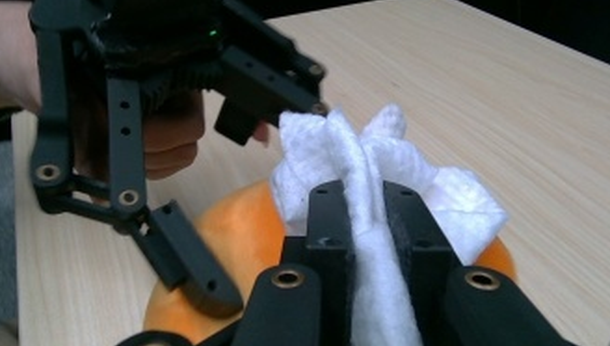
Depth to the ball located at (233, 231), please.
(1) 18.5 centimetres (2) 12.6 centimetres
(2) 12.6 centimetres
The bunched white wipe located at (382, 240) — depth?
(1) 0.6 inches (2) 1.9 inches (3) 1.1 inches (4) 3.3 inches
(4) 3.3 inches
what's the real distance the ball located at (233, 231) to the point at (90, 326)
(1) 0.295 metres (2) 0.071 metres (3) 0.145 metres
(3) 0.145 metres
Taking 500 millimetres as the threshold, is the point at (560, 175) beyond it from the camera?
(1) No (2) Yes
(1) No
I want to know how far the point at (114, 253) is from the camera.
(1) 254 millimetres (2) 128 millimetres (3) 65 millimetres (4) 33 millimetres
(1) 254 millimetres
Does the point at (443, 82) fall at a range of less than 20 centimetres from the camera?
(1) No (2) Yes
(1) No
